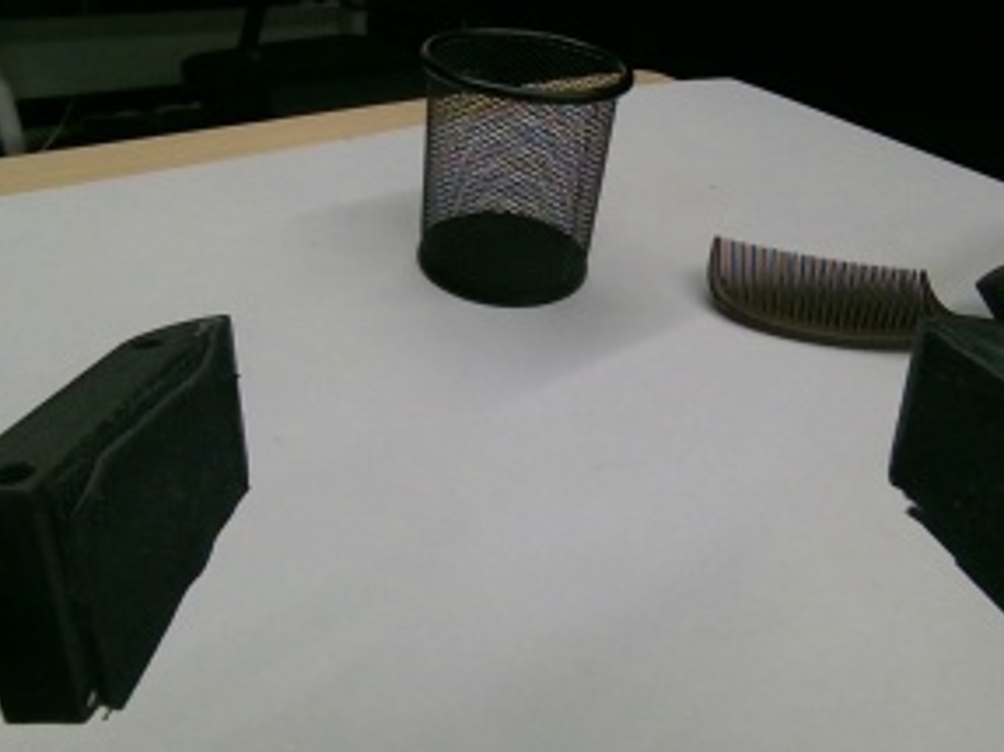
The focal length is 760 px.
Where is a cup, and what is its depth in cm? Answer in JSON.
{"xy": [498, 159], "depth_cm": 30.4}
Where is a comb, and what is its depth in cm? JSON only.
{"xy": [802, 295], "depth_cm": 36.4}
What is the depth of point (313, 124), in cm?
54.8
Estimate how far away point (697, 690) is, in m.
0.204
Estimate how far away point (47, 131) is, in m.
1.590
